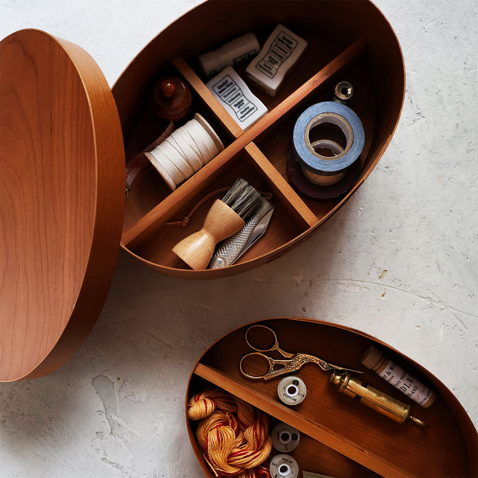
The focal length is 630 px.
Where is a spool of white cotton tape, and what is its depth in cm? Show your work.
Location: (186, 151)
Edge pixels: (159, 172), (213, 130)
Size in pixels = √((213 - 159)² + (172 - 130)²) = 68 px
Physical size ≈ 5.1 cm
Distance = focal length × physical size / size in pixels = 630 × 5.1 / 68 = 47.2 cm
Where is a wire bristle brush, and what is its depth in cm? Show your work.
Location: (219, 224)
Edge pixels: (185, 262), (253, 186)
Size in pixels = √((253 - 185)² + (262 - 186)²) = 102 px
Physical size ≈ 7.6 cm
Distance = focal length × physical size / size in pixels = 630 × 7.6 / 102 = 46.9 cm
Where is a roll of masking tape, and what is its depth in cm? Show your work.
Location: (333, 118)
Edge pixels: (309, 170), (347, 106)
Size in pixels = √((347 - 309)² + (170 - 106)²) = 74 px
Physical size ≈ 5.5 cm
Distance = focal length × physical size / size in pixels = 630 × 5.5 / 74 = 46.8 cm
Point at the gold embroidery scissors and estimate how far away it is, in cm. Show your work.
Location: (287, 363)
Edge pixels: (245, 354), (362, 373)
Size in pixels = √((362 - 245)² + (373 - 354)²) = 119 px
Physical size ≈ 9.0 cm
Distance = focal length × physical size / size in pixels = 630 × 9.0 / 119 = 47.6 cm
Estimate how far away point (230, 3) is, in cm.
46.7
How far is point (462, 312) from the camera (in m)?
0.52
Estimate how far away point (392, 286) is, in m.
0.52
